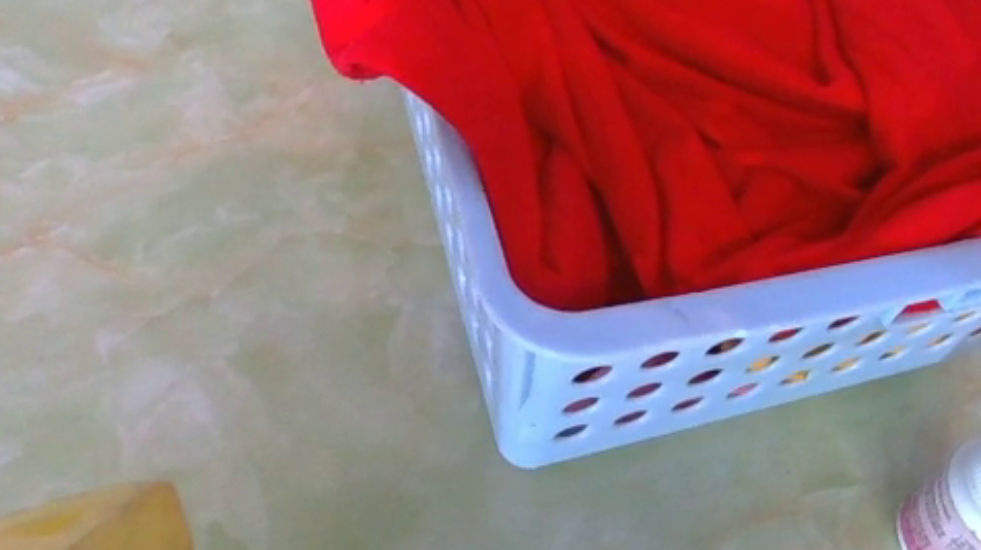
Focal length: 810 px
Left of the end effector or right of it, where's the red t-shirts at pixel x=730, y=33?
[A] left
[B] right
[B] right
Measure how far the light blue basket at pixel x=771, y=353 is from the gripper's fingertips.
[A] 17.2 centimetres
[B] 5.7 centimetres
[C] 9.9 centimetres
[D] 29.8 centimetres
[C] 9.9 centimetres
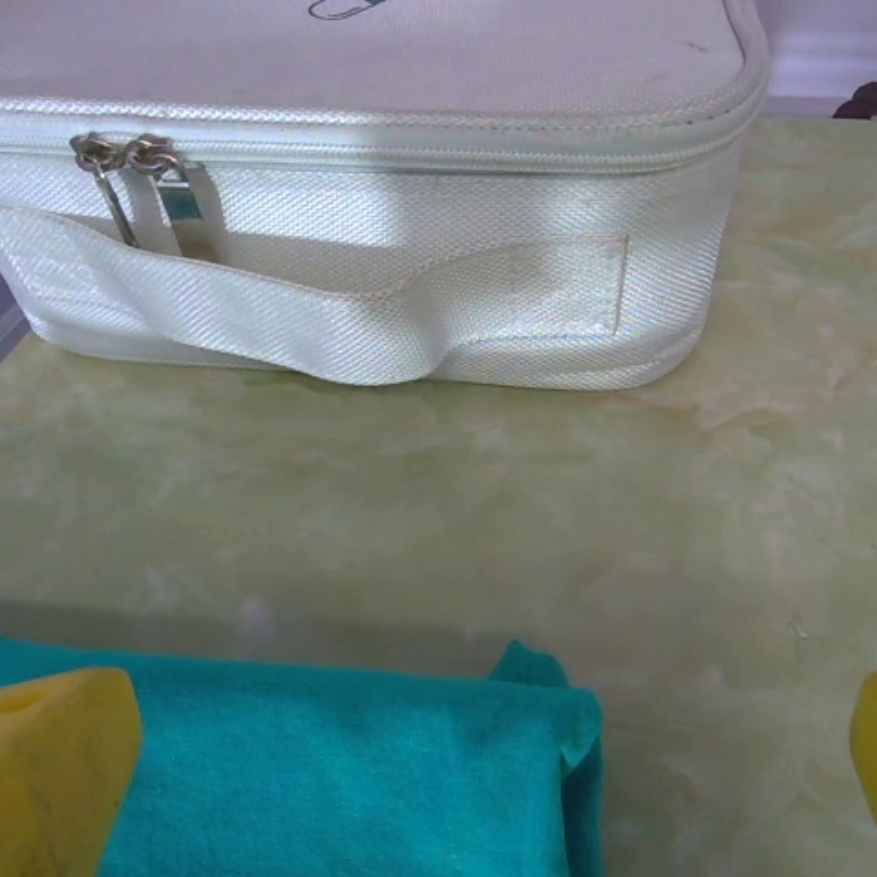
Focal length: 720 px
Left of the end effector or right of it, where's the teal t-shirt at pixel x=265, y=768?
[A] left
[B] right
[A] left
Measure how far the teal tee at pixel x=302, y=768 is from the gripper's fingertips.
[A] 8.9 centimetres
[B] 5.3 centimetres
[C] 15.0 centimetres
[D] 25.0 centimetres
[B] 5.3 centimetres
